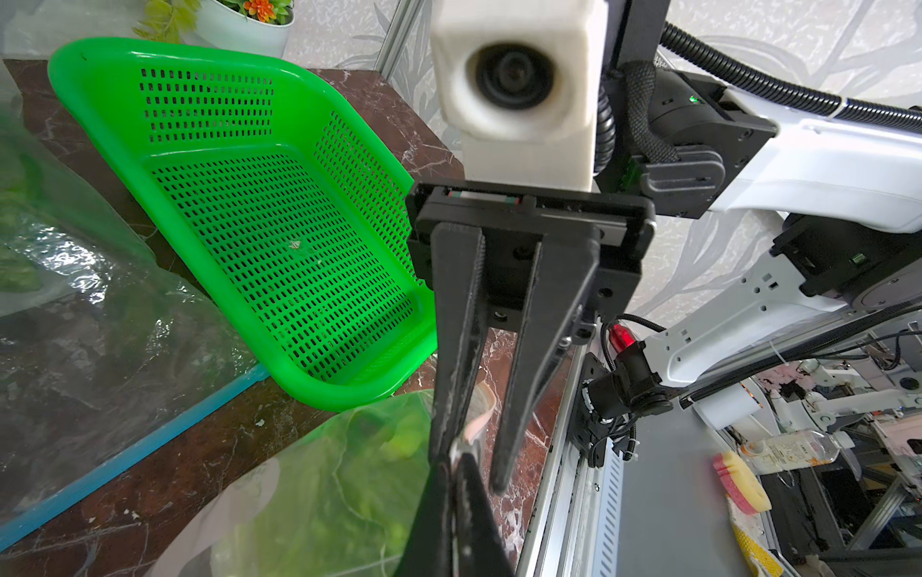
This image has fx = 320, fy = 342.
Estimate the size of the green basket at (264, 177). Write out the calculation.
Actual size: about 37.6 cm
Opposite edges: (161, 43), (413, 370)
Apparent size = sqrt((413 - 161)^2 + (370 - 43)^2) = 413 px
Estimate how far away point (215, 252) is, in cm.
33.4
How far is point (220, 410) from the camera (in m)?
0.271
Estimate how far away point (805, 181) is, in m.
0.204
